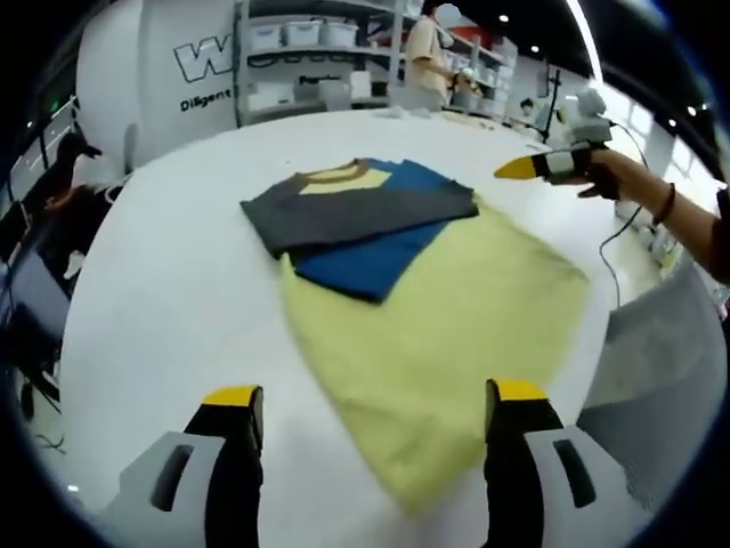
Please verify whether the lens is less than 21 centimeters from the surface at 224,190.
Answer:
No.
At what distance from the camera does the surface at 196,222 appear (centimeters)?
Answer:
28.0 centimeters.
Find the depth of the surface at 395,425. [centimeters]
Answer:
13.6 centimeters.
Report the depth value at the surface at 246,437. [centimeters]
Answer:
6.4 centimeters.
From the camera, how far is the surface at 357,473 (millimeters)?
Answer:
112 millimeters.
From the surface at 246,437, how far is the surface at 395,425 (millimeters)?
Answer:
103 millimeters.
